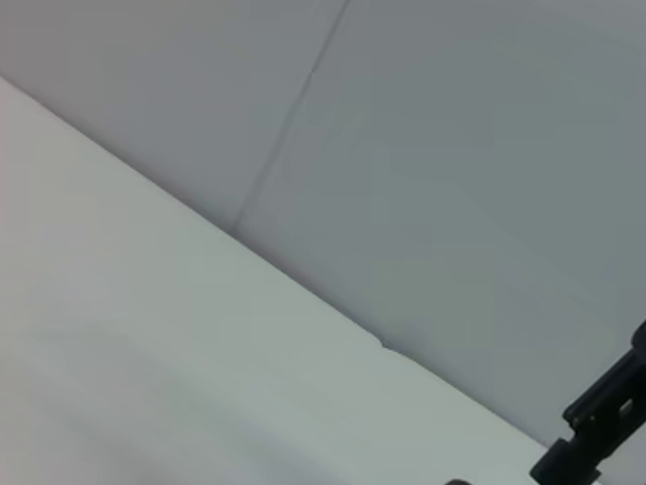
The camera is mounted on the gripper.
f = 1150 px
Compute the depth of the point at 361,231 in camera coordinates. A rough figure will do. Roughly 1.00 meters.
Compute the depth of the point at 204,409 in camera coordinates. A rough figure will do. Roughly 0.62 meters.
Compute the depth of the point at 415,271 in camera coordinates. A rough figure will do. Roughly 0.97 meters.
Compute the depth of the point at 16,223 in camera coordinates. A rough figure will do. Roughly 0.78 meters.
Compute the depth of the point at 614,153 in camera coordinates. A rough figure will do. Roughly 0.90 meters.
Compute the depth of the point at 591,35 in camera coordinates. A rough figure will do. Roughly 0.91 meters.
